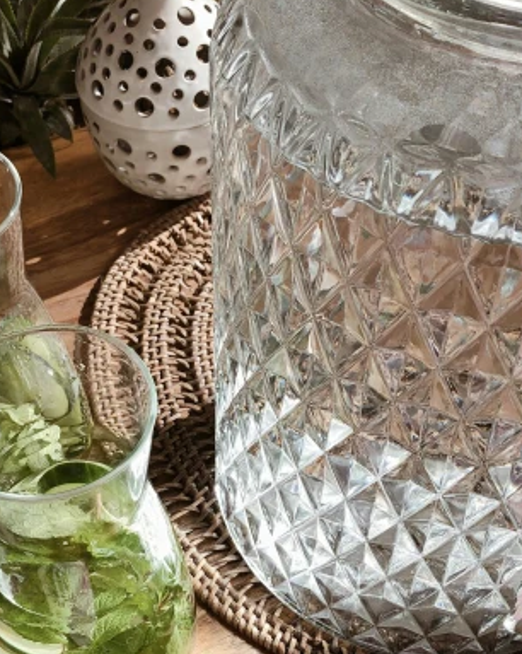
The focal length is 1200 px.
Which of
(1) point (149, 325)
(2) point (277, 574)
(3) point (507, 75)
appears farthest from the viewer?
(1) point (149, 325)

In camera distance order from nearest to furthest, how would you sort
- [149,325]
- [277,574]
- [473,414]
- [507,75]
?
[507,75]
[473,414]
[277,574]
[149,325]

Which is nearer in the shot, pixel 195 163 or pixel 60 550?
pixel 60 550

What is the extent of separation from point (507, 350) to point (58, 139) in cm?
39

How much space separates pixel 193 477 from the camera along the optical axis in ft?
1.71

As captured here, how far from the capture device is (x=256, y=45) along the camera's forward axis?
37 centimetres

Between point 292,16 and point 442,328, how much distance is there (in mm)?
103

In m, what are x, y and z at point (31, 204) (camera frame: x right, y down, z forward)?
(-0.12, -0.07, 0.64)

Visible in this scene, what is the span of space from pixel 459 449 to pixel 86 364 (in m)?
0.14

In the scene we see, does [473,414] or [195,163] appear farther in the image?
[195,163]

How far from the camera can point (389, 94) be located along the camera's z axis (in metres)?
0.34

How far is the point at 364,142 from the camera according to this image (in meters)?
0.34

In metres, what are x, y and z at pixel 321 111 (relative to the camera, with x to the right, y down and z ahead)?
(0.02, -0.06, 0.35)

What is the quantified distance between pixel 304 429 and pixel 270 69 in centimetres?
13

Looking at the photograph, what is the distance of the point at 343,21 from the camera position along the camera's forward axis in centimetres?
35

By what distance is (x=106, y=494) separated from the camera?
0.37 meters

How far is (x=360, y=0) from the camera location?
0.34 metres

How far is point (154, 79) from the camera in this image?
0.58 meters

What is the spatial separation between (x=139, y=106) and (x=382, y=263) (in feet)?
0.83

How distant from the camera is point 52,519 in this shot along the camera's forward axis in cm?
37

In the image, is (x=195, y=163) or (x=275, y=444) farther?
(x=195, y=163)

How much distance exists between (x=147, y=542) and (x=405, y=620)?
0.38 feet

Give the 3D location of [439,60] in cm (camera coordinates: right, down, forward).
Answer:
(5, -7, 33)
